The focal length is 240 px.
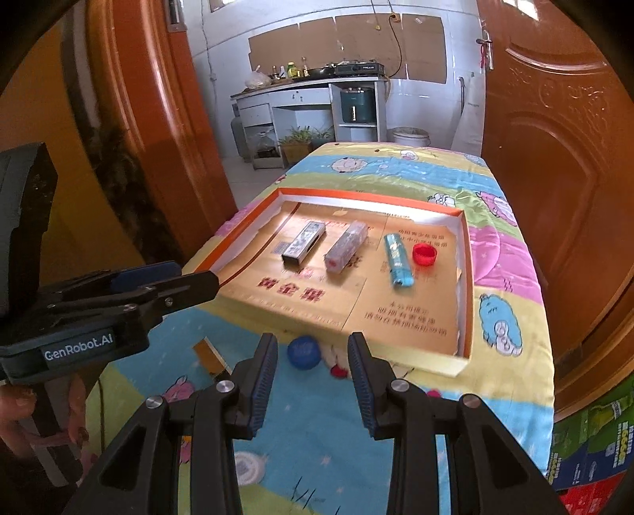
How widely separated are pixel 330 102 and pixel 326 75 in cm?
21.8

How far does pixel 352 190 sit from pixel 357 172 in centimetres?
9.7

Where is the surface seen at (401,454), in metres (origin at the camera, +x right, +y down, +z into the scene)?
(0.023, 0.047, 0.049)

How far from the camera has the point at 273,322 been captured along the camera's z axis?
0.759 ft

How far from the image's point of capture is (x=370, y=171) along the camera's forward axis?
0.473 m

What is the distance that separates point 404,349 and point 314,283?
126mm

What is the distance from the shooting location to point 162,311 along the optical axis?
4.30 inches

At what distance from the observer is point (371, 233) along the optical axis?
32.2cm

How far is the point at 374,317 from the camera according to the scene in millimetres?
218

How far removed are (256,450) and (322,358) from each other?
4.01 inches

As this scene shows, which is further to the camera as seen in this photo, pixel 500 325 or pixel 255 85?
pixel 255 85

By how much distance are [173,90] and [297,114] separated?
1911 mm

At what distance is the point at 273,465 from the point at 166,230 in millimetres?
344

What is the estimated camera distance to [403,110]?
159.2 centimetres

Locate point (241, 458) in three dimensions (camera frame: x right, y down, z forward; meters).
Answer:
(-0.057, 0.141, 0.143)

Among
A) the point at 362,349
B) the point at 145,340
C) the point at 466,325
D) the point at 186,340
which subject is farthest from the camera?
the point at 186,340

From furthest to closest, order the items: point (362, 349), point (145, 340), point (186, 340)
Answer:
point (186, 340) > point (362, 349) > point (145, 340)

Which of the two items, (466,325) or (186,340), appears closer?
(466,325)

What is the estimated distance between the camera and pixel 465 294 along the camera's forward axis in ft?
0.691

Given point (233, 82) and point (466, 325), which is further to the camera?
point (233, 82)

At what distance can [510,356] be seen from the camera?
17.1cm

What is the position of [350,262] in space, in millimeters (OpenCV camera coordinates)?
(43, -17, 287)

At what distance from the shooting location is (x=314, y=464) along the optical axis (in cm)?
14.6
